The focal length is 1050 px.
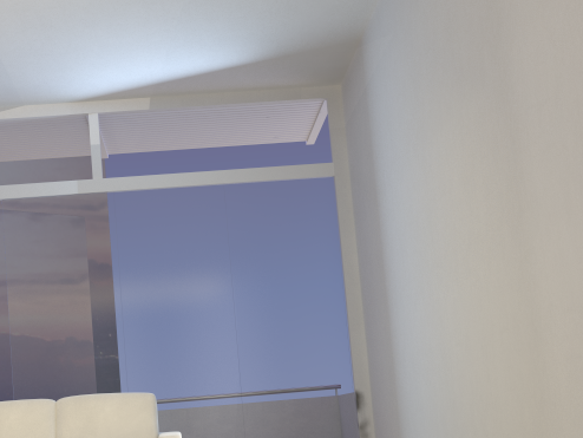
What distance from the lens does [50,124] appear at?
9791mm

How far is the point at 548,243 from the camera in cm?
463

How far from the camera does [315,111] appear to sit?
10227 mm

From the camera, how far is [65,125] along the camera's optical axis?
9876 millimetres

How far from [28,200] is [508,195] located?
5.38 m

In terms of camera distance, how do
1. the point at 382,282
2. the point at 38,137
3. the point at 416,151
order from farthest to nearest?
the point at 38,137 → the point at 382,282 → the point at 416,151

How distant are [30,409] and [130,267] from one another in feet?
9.41

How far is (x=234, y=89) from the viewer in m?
9.58

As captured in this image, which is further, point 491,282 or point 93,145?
point 93,145

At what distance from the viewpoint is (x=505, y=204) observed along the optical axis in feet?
17.0

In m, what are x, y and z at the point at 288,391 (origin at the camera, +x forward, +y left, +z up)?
(9.21, 0.03, -1.53)

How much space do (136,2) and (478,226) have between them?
318 cm

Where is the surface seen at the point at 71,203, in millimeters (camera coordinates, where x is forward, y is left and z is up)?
(9348, 1973, 137)

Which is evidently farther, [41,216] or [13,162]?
[13,162]

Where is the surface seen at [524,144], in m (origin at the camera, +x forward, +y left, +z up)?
(4.87, -1.06, 0.34)

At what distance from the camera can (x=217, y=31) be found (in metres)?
8.16

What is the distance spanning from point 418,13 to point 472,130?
1.32 m

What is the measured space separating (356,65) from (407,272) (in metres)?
2.21

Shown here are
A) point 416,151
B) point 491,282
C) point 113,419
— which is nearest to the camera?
point 491,282

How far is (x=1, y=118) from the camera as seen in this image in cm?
941

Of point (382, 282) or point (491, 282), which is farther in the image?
point (382, 282)

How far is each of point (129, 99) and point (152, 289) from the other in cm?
175

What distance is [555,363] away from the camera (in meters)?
4.62
